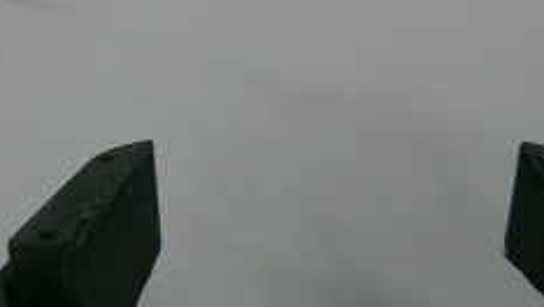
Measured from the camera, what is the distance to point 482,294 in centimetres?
13.2

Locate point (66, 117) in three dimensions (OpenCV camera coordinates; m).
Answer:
(-0.066, -0.012, 0.163)

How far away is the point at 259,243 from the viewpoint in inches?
5.46

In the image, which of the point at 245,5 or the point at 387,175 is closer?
the point at 387,175

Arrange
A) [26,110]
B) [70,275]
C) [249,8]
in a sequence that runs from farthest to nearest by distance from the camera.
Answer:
[249,8]
[26,110]
[70,275]

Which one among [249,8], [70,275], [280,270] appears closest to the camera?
[70,275]

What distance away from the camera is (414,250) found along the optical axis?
13.9 centimetres

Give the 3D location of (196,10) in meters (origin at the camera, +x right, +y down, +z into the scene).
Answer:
(-0.030, -0.056, 0.198)

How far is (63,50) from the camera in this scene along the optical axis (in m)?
0.182

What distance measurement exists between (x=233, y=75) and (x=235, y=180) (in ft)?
0.145

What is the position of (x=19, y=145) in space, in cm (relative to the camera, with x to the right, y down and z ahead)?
(-7.7, -0.3, 15.6)

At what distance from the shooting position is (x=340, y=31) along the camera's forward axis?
0.194m

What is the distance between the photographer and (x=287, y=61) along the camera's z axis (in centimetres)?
18.3

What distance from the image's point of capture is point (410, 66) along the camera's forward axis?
184 mm

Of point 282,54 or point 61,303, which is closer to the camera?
point 61,303

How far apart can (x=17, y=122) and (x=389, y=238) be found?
0.120 meters

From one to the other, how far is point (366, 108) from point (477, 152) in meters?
0.039

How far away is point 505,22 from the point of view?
202 millimetres

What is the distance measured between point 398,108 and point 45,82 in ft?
0.395

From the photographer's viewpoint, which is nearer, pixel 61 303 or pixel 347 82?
pixel 61 303

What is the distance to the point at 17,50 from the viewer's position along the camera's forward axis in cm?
18.1

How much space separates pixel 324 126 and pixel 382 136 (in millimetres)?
19

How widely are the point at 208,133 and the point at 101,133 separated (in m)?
0.033
